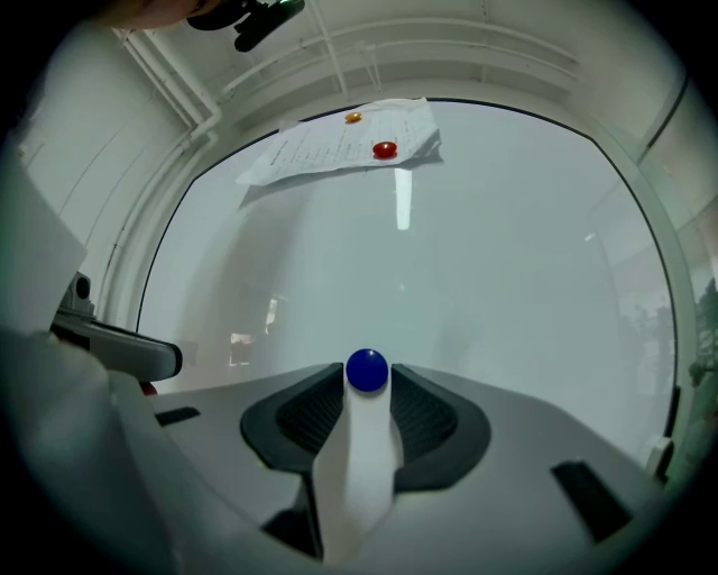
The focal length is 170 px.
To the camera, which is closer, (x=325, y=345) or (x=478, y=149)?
(x=325, y=345)

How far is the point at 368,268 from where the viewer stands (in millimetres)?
139

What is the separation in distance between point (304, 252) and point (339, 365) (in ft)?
0.357

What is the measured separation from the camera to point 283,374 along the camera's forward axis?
0.417ft

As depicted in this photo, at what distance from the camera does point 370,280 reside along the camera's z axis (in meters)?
0.136

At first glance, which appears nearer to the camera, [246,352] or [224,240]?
[246,352]

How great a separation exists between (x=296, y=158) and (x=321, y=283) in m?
0.219

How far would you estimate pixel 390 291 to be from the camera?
0.424ft

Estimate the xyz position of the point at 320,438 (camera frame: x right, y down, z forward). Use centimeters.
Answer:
(-2.4, 8.8, 7.6)

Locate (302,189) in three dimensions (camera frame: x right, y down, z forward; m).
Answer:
(-0.075, -0.120, 0.192)

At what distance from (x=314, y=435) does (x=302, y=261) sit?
13.8 cm

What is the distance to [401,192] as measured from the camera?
0.514 feet

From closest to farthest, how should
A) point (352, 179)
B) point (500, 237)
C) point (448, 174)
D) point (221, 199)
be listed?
point (500, 237), point (448, 174), point (352, 179), point (221, 199)

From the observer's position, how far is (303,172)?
0.197m

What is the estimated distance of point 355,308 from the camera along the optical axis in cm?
13.2

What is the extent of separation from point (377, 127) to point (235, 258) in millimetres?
280

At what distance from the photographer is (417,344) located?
0.113 meters
